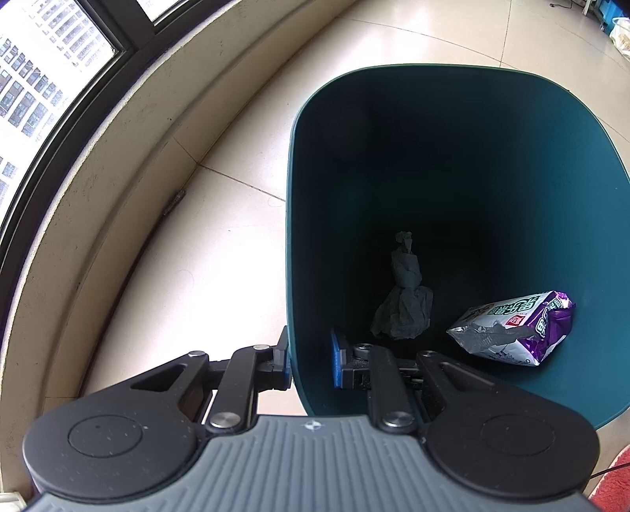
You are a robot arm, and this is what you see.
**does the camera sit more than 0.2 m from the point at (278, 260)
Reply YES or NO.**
YES

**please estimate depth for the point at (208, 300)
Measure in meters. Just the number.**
0.425

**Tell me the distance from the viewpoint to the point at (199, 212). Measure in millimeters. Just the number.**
472

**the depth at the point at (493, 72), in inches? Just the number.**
5.9

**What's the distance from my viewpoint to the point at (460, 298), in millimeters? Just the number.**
330

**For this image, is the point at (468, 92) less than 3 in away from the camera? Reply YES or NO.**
NO

